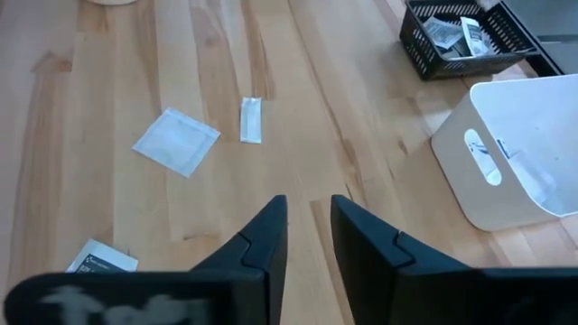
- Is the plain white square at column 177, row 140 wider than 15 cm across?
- no
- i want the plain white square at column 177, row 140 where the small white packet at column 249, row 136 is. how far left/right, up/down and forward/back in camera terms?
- right: 7.2 cm / up: 0.5 cm / forward: 1.5 cm
